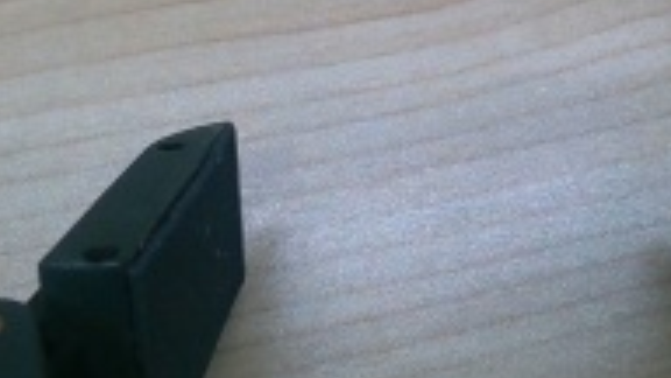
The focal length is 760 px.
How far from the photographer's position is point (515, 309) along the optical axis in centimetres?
10.6

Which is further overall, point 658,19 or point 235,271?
point 658,19

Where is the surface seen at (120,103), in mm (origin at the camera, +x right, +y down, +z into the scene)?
(-34, -14, 125)

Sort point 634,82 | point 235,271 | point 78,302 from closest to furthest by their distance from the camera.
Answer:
point 78,302
point 235,271
point 634,82

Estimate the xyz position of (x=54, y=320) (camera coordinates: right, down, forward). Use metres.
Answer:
(-0.024, 0.011, 0.068)

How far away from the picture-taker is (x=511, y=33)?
4.94 inches

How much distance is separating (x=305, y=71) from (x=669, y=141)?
5.9 cm

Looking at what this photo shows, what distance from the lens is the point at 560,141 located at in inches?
4.58

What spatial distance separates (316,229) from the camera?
0.372 feet

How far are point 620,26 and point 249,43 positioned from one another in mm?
63

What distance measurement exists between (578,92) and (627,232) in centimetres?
2.5

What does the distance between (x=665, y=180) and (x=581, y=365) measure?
0.105 ft

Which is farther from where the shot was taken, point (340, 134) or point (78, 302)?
point (340, 134)

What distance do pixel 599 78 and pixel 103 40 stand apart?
83 millimetres

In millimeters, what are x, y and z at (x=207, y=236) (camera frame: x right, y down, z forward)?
(-13, 5, 84)

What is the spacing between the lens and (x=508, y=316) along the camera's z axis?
106 millimetres

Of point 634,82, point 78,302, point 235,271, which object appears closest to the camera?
point 78,302

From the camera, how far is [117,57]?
0.13m

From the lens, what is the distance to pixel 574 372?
0.10 m

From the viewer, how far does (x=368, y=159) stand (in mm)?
117

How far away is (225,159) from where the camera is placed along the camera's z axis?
8.8 centimetres
